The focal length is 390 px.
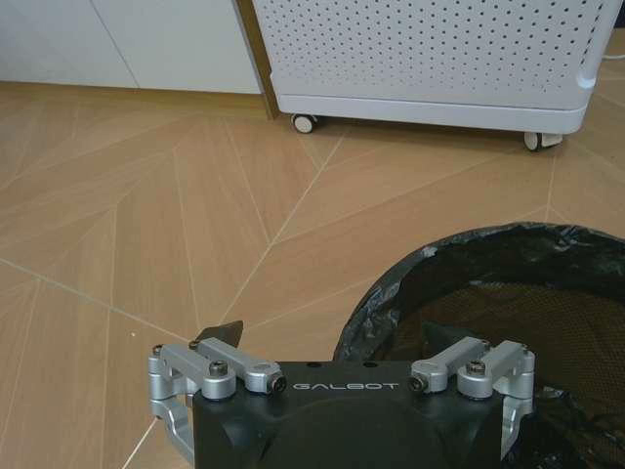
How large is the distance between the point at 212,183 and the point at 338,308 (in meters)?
0.408

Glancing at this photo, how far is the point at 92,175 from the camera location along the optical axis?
899 mm

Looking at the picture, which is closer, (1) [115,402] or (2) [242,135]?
(1) [115,402]

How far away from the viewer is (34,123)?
1.152 meters

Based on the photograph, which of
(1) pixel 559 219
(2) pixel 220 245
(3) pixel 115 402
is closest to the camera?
(3) pixel 115 402

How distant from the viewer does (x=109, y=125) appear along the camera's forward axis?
3.451ft

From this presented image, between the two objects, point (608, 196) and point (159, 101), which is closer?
point (608, 196)

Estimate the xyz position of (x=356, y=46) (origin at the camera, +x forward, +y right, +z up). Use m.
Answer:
(0.653, 0.074, 0.331)

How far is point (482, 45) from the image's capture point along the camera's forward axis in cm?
56.5

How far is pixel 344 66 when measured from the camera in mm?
694

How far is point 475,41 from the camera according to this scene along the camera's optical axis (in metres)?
0.565

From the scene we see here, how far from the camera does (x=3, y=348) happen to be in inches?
24.09

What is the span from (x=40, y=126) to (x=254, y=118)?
2.288 ft

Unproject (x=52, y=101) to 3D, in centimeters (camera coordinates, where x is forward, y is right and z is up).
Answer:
(124.0, -85.2, 45.2)

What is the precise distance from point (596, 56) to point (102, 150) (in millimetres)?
1025

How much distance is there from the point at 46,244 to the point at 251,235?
1.428 feet

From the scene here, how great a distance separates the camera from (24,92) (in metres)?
1.338

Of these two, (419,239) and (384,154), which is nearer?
(419,239)

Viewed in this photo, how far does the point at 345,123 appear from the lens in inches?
33.49

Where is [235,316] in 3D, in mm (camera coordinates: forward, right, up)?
(570, -116, -113)

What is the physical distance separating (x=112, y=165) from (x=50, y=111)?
0.489m

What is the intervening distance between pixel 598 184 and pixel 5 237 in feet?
3.668

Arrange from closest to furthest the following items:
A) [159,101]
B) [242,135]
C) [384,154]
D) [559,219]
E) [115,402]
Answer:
[115,402] → [559,219] → [384,154] → [242,135] → [159,101]
